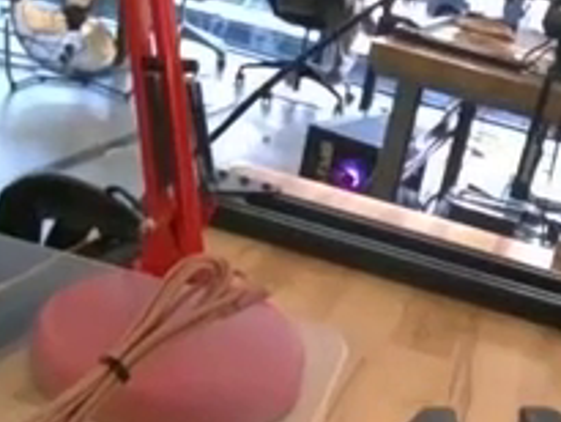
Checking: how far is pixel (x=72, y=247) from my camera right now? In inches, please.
25.0 in
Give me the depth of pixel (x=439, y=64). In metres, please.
1.880 m
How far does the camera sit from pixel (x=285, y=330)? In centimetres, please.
39.0 cm
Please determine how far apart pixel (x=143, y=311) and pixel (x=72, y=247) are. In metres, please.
0.253 m
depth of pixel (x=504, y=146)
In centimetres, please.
315.0 cm
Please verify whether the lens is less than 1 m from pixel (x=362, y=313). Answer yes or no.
Yes
